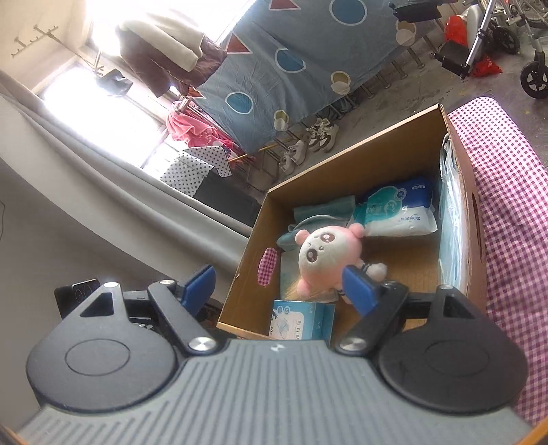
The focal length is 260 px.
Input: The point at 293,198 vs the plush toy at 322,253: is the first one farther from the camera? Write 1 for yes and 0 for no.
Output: 1
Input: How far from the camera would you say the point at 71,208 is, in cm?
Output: 105.3 centimetres
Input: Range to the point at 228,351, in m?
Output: 0.061 metres
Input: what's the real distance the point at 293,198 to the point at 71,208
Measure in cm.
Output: 126.3 centimetres
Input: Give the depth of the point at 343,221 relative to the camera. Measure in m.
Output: 0.438 metres
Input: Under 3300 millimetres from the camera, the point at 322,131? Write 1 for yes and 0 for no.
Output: 1
